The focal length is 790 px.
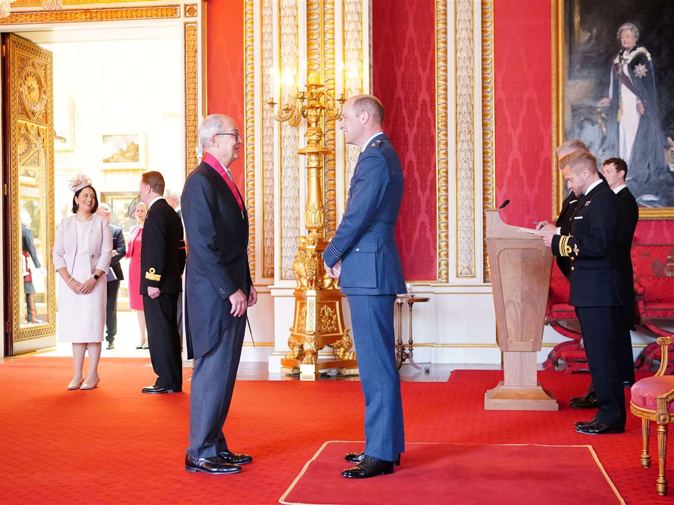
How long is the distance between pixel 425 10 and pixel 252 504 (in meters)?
5.71

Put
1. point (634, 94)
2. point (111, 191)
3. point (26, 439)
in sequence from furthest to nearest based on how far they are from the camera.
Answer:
point (111, 191)
point (634, 94)
point (26, 439)

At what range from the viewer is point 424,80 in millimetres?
7614

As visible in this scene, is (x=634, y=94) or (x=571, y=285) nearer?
(x=571, y=285)

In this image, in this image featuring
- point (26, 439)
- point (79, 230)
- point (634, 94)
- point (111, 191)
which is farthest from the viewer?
point (111, 191)

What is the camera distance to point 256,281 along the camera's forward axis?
772cm

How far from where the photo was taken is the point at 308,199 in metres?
6.84

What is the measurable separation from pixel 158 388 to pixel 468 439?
8.53 ft

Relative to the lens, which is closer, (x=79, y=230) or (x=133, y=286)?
(x=79, y=230)

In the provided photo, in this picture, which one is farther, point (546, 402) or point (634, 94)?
point (634, 94)

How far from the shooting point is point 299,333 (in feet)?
21.7

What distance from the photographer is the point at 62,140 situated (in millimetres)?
13273

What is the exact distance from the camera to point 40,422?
4.78m

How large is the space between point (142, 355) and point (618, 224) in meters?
5.54

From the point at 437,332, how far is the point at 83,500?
476cm

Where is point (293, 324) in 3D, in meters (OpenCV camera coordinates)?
(-0.38, 0.62, 6.82)

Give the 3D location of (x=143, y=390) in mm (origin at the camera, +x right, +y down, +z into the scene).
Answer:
(-1421, 1015, 5852)

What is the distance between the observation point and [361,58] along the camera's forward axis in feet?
23.3

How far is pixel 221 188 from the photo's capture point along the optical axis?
141 inches

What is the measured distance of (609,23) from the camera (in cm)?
733

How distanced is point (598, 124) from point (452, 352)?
252 centimetres

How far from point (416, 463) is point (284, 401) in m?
1.91

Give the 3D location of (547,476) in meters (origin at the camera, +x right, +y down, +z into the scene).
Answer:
(0.91, 0.97, 3.44)
